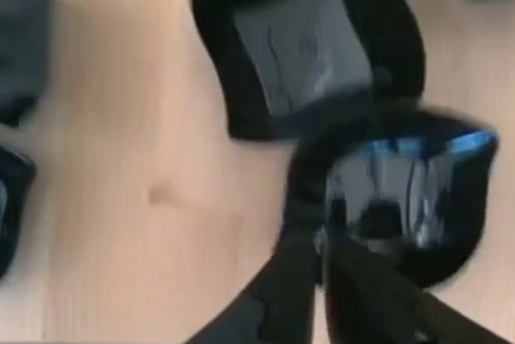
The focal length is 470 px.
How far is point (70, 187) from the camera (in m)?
0.25
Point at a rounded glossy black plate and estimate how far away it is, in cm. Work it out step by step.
Pixel: (389, 174)
Opposite edges: (295, 157), (485, 217)
Span in the image = √((485 - 295)² + (217 - 157)²) = 199 px
Actual span ≈ 9.4 cm
Depth = focal length × actual span / span in the image = 470 × 9.4 / 199 = 22.2 cm
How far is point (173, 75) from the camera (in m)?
0.25
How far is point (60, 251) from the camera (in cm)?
24.4
